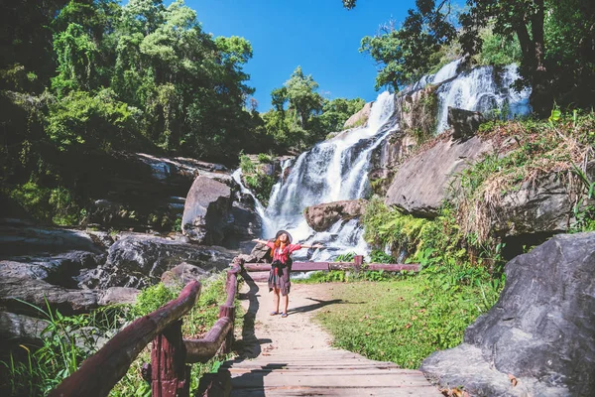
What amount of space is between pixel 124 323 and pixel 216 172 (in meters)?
22.0

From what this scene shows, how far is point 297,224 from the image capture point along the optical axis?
21.6m

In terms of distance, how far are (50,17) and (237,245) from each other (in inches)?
1087

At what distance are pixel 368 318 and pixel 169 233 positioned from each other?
1709 cm

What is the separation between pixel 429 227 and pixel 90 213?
19.2m

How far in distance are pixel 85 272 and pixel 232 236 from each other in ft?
31.4

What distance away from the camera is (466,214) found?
7.33 meters

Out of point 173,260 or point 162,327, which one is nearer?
point 162,327

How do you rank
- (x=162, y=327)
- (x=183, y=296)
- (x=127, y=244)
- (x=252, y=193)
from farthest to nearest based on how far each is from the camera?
1. (x=252, y=193)
2. (x=127, y=244)
3. (x=183, y=296)
4. (x=162, y=327)

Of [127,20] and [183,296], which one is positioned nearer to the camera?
[183,296]

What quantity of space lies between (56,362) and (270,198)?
22225 mm

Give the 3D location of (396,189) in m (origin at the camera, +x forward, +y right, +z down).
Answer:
(13.61, 3.87, -0.37)

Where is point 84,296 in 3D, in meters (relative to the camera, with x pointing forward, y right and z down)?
(8.92, -5.47, 2.51)

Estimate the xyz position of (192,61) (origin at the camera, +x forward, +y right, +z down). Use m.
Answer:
(31.56, -9.52, -12.50)

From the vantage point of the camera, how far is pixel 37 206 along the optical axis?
19797 millimetres

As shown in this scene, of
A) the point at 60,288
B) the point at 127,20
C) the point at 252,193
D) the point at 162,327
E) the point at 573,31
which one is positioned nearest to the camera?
the point at 162,327

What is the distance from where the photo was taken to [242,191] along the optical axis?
2550 cm

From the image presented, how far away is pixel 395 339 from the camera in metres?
5.34

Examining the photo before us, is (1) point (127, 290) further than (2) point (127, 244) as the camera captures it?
No

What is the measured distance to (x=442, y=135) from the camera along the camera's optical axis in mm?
12562

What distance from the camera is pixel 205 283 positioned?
10.3m

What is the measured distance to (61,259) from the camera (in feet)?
42.5

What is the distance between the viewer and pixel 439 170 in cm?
1078
